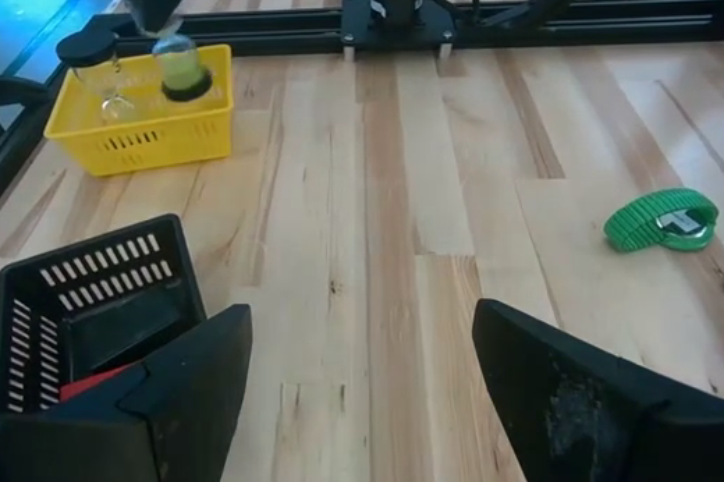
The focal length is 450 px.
How far away from the viewer does the small hourglass seen at 84,49 sit? [millimeters] Number only. 354
Which has the larger depth value, the green tape measure or the yellow tray? yellow tray
How long do you think the green tape measure is? [millimeters] Number only. 78
